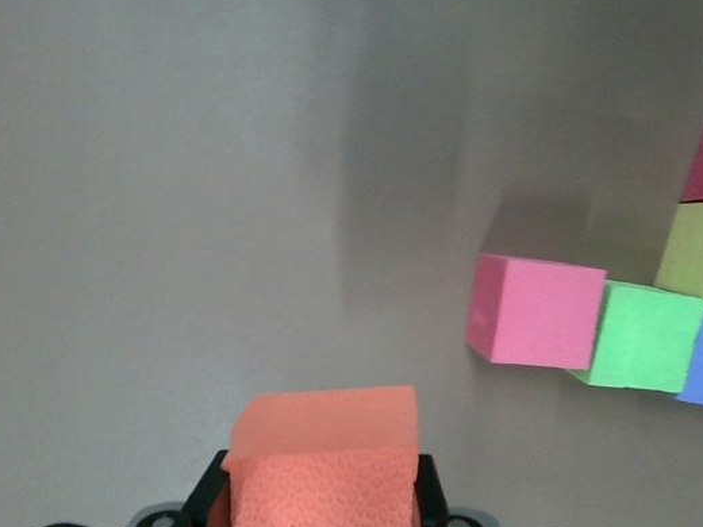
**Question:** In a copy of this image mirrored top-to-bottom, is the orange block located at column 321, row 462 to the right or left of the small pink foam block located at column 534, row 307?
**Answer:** left

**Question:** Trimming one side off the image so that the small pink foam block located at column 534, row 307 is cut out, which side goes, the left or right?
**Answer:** right

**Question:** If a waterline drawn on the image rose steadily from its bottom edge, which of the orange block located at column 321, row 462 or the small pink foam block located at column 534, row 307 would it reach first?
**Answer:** the orange block

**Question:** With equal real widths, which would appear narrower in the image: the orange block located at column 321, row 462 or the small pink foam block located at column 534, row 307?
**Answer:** the small pink foam block

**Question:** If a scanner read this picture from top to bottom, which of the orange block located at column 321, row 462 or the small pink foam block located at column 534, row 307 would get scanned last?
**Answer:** the orange block

